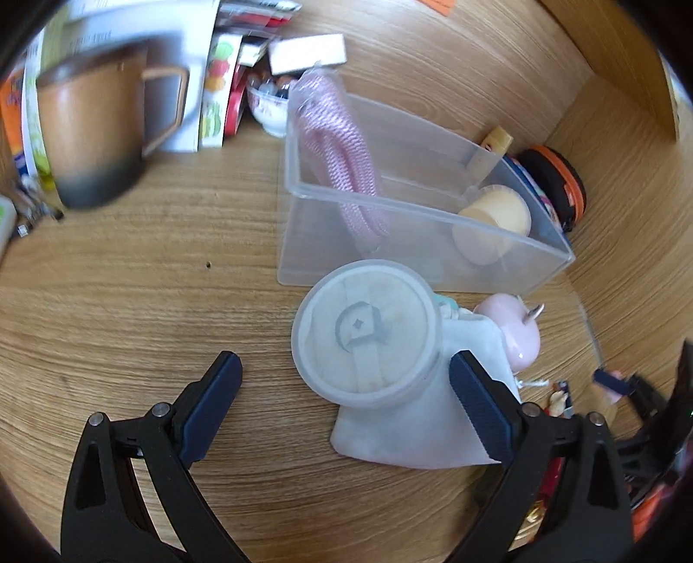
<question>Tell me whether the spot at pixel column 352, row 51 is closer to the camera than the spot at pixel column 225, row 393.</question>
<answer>no</answer>
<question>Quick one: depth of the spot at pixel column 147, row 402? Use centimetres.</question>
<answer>8.8</answer>
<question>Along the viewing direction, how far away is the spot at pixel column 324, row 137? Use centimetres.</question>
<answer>10.8</answer>
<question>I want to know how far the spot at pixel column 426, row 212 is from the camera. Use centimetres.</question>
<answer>11.3</answer>
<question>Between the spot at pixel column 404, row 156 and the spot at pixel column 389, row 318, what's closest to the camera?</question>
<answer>spot at pixel column 389, row 318</answer>
